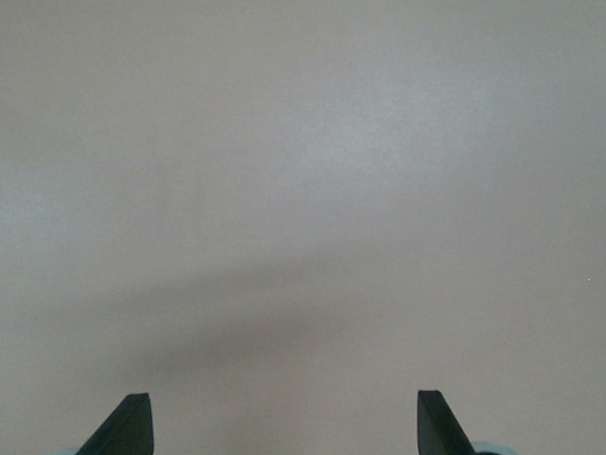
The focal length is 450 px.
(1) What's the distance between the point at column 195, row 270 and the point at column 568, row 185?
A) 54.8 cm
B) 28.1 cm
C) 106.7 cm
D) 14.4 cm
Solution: A) 54.8 cm
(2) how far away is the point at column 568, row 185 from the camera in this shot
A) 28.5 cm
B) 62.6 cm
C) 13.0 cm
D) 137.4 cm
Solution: B) 62.6 cm
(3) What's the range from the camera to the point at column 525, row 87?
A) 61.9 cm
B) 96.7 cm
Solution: A) 61.9 cm
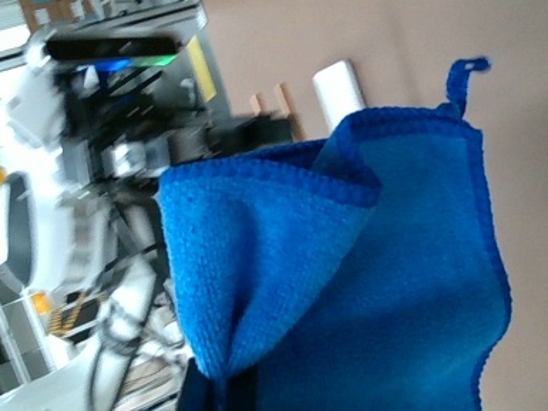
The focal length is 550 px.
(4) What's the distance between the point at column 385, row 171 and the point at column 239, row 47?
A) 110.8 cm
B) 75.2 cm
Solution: A) 110.8 cm
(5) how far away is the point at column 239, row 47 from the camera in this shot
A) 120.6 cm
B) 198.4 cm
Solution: A) 120.6 cm
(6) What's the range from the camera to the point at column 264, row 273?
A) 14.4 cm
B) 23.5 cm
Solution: A) 14.4 cm
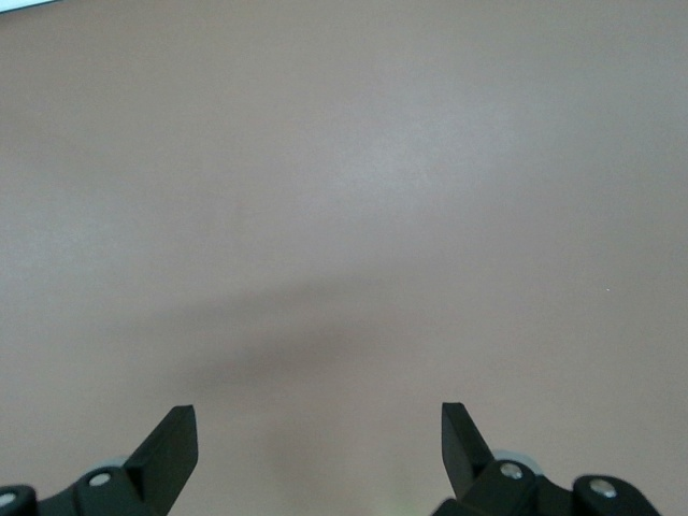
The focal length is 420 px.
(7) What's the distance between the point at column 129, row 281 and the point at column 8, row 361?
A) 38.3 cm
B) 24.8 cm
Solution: B) 24.8 cm
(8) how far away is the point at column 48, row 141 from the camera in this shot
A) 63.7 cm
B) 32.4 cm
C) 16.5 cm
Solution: A) 63.7 cm
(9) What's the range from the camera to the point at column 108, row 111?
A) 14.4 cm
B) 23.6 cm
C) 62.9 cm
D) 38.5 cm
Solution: C) 62.9 cm
